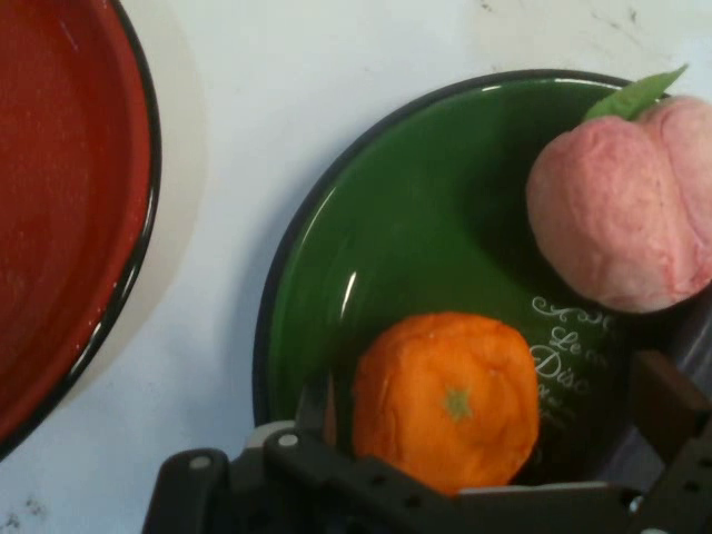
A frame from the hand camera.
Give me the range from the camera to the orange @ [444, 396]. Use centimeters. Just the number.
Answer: 19.6
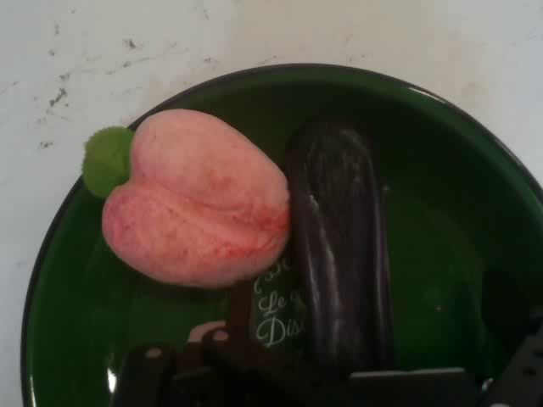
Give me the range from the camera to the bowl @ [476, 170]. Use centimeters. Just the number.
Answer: 20.5
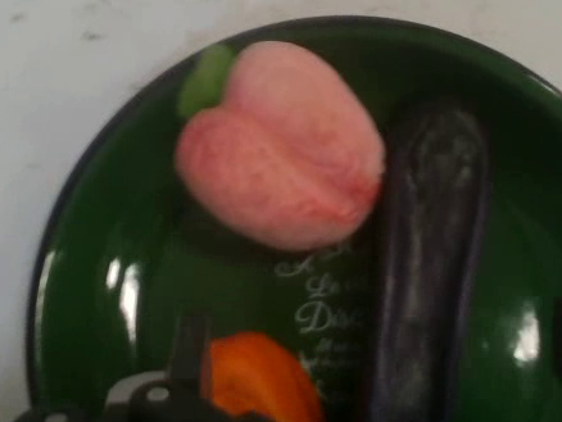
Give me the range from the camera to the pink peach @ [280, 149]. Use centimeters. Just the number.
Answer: 25.8
